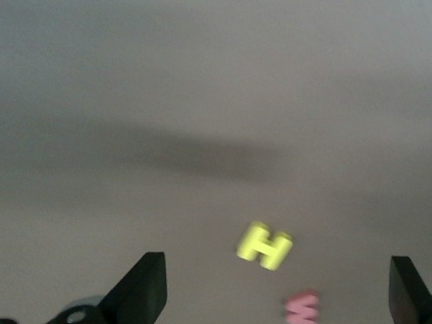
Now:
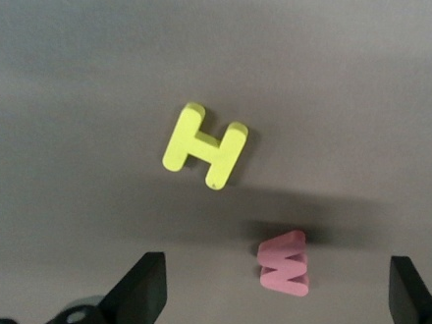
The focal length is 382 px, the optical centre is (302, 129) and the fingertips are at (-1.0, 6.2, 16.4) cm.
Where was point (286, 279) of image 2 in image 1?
[304, 319]
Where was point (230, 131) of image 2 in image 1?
[283, 239]
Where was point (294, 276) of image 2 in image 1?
[310, 317]
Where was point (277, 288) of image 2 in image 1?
out of view
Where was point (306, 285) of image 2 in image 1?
[318, 322]
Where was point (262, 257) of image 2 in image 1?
[289, 306]
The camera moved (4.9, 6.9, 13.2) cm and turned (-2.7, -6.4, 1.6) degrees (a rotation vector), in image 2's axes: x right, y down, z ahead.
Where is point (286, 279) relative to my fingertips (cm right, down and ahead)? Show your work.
In image 1: (304, 319)
Lens distortion: small
Without the rotation = (304, 319) rotated by (2.7, 6.4, -1.6) degrees = (351, 298)
Shift in x = 351 - 286 = 65 px
Pixels from centre = 351 - 302 = 49 px
Depth = (focal length * move right - pixels from centre * move ahead) / shift = (382 * 4.9 - 49 * 13.2) / 65 = (1871.8 - 646.8) / 65 = 1225 / 65 = 18.8 cm
Right of the camera = (x - centre x) * depth / focal length = (286 - 302) * 18.8 / 382 = -0.8 cm
Down from the camera = (y - centre y) * depth / focal length = (279 - 129) * 18.8 / 382 = 7.4 cm
From the fingertips = (right, down, depth) - fingertips = (-0.8, 7.4, 18.8) - (-1.0, 6.2, 16.4) = (0.2, 1.2, 2.4) cm
Between the fingers? no
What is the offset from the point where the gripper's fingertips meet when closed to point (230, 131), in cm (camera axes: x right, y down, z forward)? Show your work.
In image 1: (283, 239)
Lens distortion: small
Without the rotation = (283, 239) rotated by (2.7, 6.4, -1.6) degrees = (328, 220)
Shift in x = 328 - 230 = 98 px
Pixels from centre = 328 - 302 = 26 px
Depth = (focal length * move right - pixels from centre * move ahead) / shift = (382 * 4.9 - 26 * 13.2) / 98 = (1871.8 - 343.2) / 98 = 1528.6 / 98 = 15.6 cm
Right of the camera = (x - centre x) * depth / focal length = (230 - 302) * 15.6 / 382 = -2.9 cm
Down from the camera = (y - centre y) * depth / focal length = (131 - 129) * 15.6 / 382 = 0.1 cm
From the fingertips = (right, down, depth) - fingertips = (-2.9, 0.1, 15.6) - (-1.0, 6.2, 16.4) = (-1.9, -6.1, -0.8) cm
Between the fingers? no
